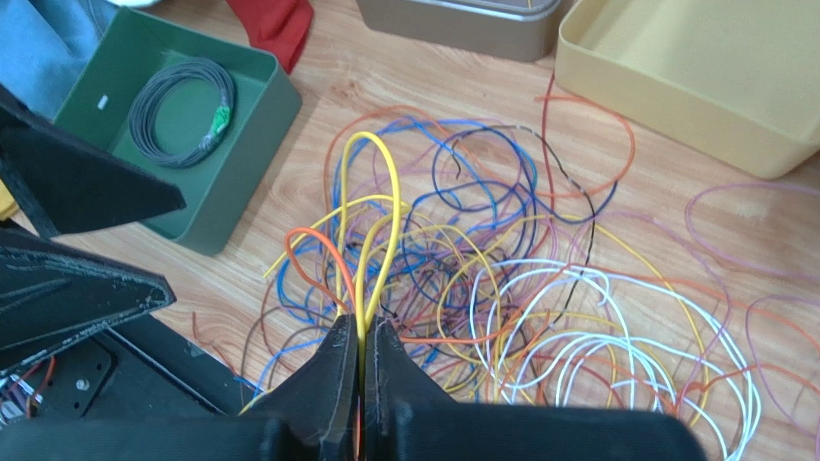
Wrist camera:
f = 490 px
Question: For the log: distance between the green tray at (147, 44) and the grey coil at (198, 69)?
Answer: 6.3 centimetres.

Question: Guess how far the grey coil at (198, 69) is from the lens.
Answer: 50.3 centimetres.

Question: Planning a pinch grasp on the grey coil at (198, 69): how wide is it?
Answer: 11.9 centimetres.

Question: Depth of the green tray at (147, 44) from the viewer?
Answer: 50.9 centimetres.

